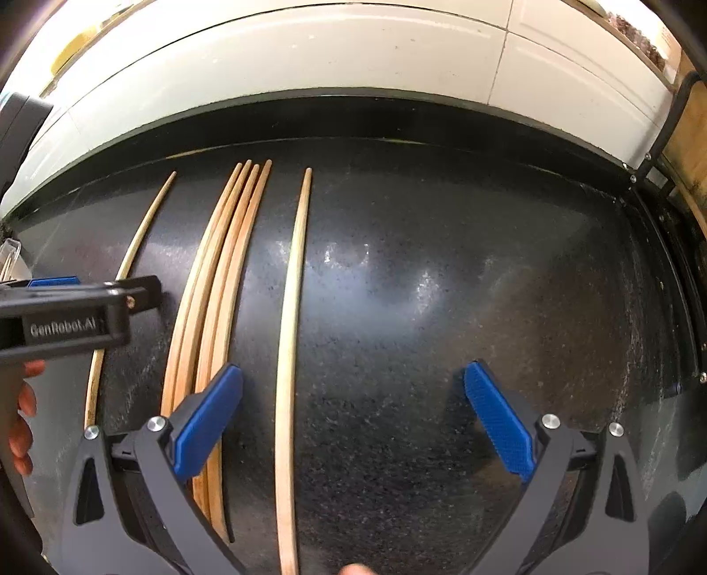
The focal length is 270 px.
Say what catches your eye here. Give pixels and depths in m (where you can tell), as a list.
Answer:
- pale chopstick (290, 354): 0.129 m
- white tiled wall (354, 58)

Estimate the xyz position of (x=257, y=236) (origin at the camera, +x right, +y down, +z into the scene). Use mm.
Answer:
(-62, -36, 163)

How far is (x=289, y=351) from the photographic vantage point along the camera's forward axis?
130 mm

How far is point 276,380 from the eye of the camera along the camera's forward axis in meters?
0.127

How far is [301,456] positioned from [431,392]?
2.76 inches

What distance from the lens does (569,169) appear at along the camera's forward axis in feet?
0.633

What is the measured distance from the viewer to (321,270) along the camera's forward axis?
15.2 centimetres

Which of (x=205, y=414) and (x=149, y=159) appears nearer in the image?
(x=205, y=414)

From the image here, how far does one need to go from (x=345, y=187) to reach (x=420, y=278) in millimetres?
83

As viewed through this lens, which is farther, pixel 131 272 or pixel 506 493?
pixel 131 272

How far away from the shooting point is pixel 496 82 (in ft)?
0.543

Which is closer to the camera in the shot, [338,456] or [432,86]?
[338,456]

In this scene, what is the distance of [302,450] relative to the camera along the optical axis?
0.112 metres

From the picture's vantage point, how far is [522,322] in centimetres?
13.8

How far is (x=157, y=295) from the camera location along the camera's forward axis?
0.141 meters

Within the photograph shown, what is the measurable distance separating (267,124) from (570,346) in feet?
0.948

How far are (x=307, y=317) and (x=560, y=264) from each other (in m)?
0.177

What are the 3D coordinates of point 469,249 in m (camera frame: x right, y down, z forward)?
(0.071, -0.027, 0.158)
